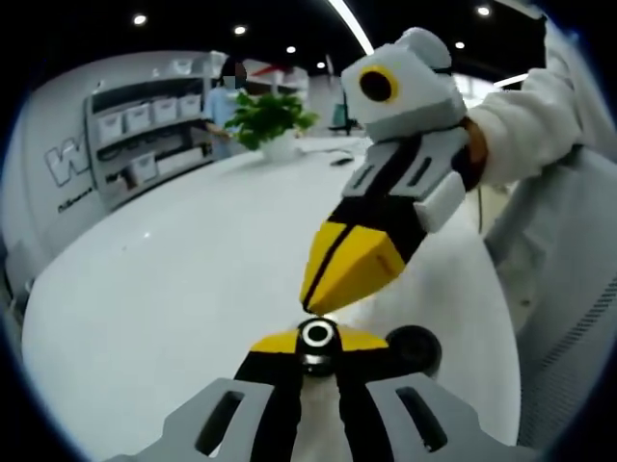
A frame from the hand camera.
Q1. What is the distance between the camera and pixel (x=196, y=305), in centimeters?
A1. I'd estimate 16.9 centimeters.

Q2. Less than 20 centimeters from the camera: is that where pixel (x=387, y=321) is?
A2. Yes.

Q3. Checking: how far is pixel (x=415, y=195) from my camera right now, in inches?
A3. Somewhere near 3.3 inches.

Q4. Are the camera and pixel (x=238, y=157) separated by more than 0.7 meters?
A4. Yes.

